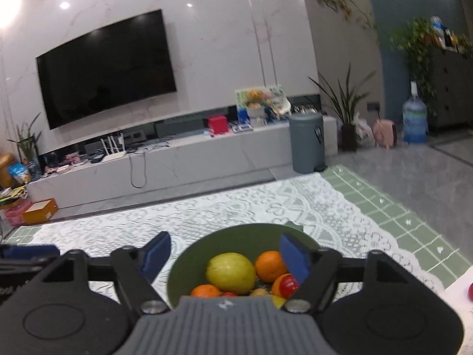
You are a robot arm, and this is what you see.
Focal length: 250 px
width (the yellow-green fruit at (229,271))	7 centimeters.
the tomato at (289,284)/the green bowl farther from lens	The green bowl.
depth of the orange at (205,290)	30 centimeters.
